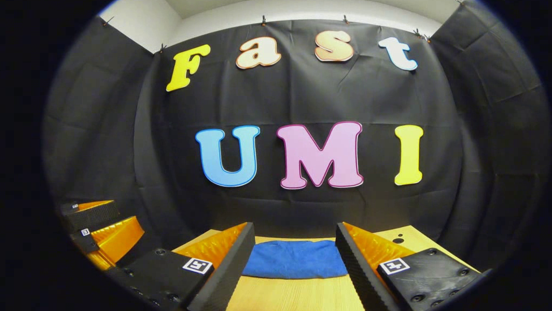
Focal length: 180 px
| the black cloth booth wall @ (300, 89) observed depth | 698 millimetres |
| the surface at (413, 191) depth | 621 millimetres |
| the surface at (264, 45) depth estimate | 711 millimetres |
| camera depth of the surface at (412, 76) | 571 millimetres |
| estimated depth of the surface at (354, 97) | 658 millimetres |
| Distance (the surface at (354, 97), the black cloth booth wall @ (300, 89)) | 244 millimetres |
